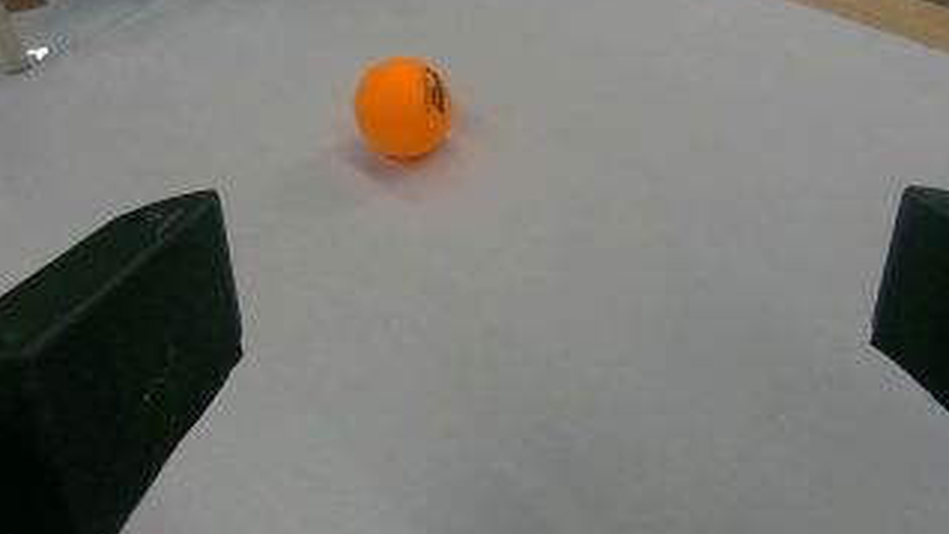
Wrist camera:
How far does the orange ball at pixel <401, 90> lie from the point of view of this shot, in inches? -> 9.9
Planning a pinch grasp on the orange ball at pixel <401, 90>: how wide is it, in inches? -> 1.5
